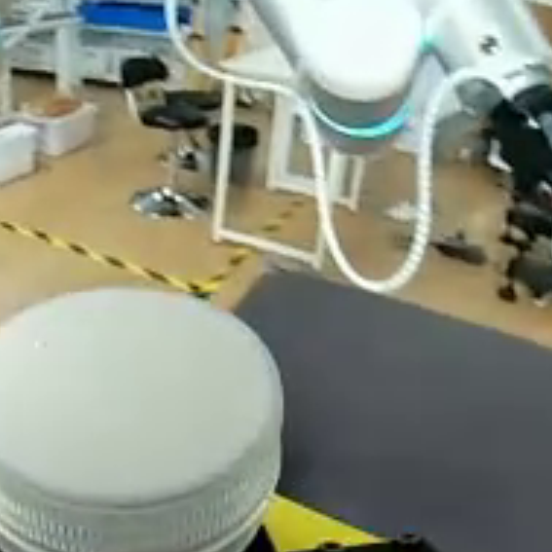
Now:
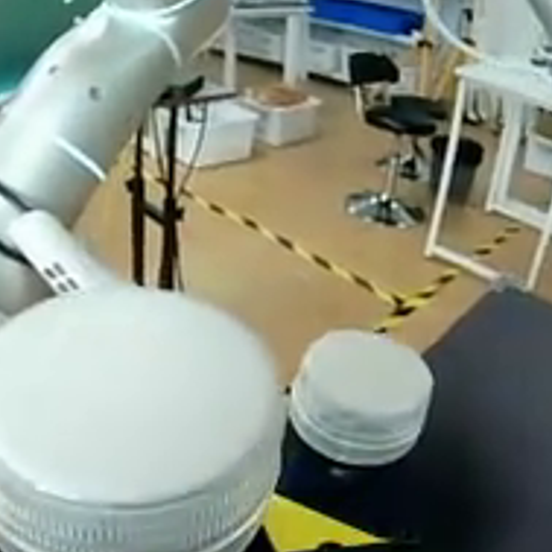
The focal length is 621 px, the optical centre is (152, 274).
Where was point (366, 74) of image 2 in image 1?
[137, 77]
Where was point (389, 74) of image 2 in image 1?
[160, 73]
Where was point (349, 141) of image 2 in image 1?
[127, 142]
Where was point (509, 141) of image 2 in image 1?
[283, 119]
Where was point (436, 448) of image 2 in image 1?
hidden
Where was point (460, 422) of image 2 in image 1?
hidden
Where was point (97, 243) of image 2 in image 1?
out of view
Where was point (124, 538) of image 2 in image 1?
moved
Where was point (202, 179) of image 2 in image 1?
out of view
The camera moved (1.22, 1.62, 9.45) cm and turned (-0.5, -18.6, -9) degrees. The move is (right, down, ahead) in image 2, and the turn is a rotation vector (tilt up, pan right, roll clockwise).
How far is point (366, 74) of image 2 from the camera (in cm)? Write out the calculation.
Same point in image 1: (137, 77)
Lens distortion: too large to triangulate
Estimated depth ≈ 238.6 cm
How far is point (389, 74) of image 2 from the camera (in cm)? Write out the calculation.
Same point in image 1: (160, 73)
Lens distortion: too large to triangulate
Estimated depth ≈ 244.9 cm
